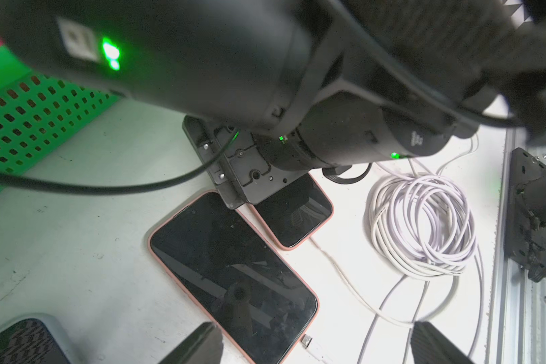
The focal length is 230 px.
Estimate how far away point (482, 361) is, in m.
0.241
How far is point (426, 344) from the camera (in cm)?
8.1
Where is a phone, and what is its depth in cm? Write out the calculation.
Position in the image: (224, 265)
Endpoints: (176, 213), (296, 343)
Span in pixels = √((296 − 176)² + (343 − 213)²) = 177 px
Actual span ≈ 14.8 cm
Distance from the camera = focal length × actual span / span in pixels = 230 × 14.8 / 177 = 19.2 cm
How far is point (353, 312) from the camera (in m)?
0.221
